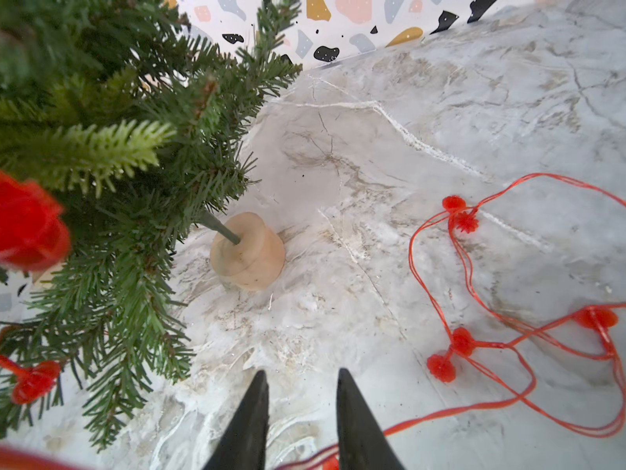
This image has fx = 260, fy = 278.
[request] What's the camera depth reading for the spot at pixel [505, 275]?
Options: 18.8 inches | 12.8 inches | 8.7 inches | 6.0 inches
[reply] 8.7 inches
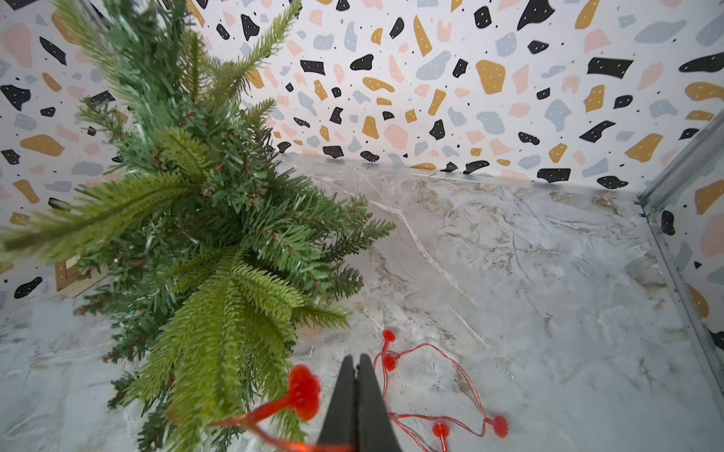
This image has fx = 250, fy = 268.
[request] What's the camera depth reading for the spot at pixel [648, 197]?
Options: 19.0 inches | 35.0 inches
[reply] 19.0 inches
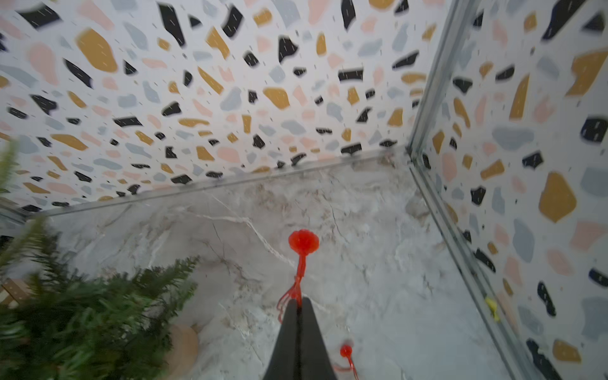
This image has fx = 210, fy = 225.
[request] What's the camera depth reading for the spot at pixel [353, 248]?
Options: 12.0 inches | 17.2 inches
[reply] 17.2 inches
